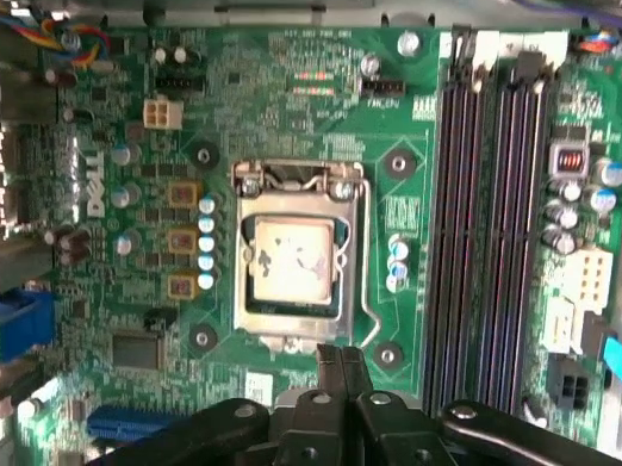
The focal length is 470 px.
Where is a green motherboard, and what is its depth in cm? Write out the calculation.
Pixel: (249, 179)
Edges: (56, 245), (620, 245)
Size in pixels = 620 - 56 = 564 px
Real size ~ 20.7 cm
Distance from the camera = focal length * real size / size in pixels = 470 * 20.7 / 564 = 17.2 cm
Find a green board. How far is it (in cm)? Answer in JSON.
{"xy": [278, 91], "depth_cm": 17.4}
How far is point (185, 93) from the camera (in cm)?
17.6
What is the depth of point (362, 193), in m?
0.173
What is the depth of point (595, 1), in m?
0.149
